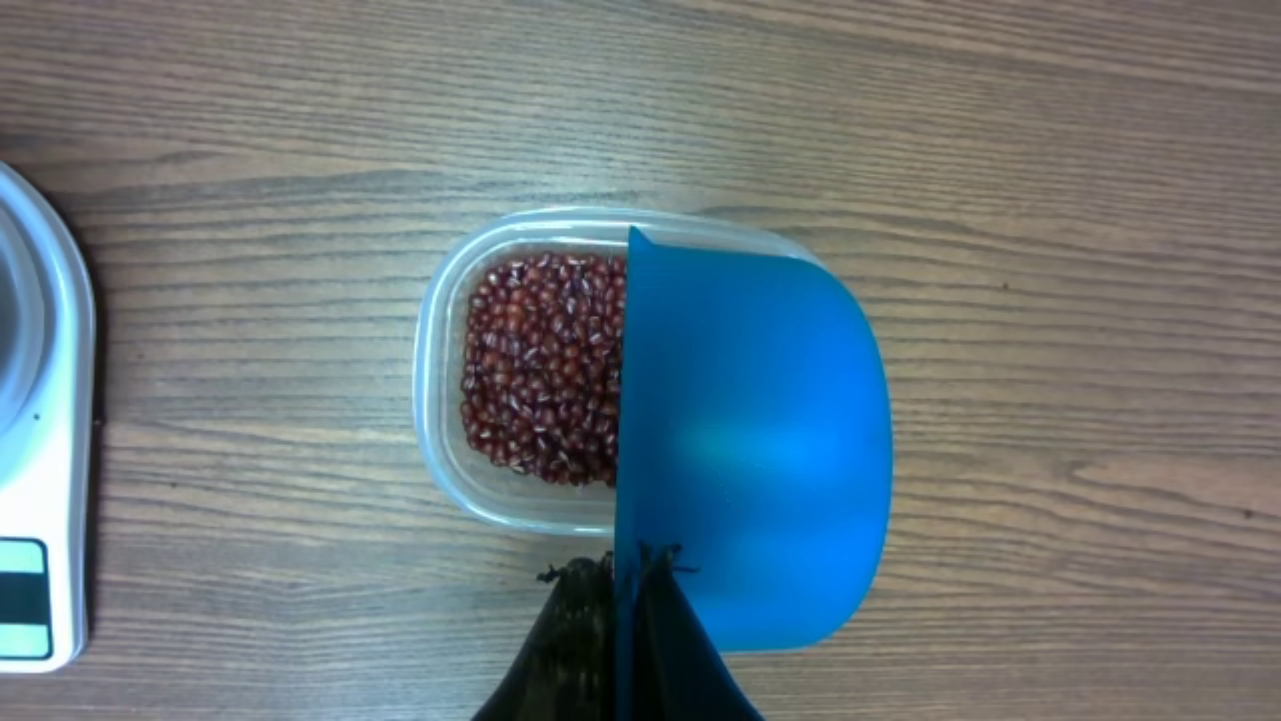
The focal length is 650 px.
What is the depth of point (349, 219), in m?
0.29
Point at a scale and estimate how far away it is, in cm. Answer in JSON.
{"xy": [47, 291], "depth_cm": 25.3}
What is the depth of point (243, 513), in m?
0.29
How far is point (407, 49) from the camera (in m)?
0.29
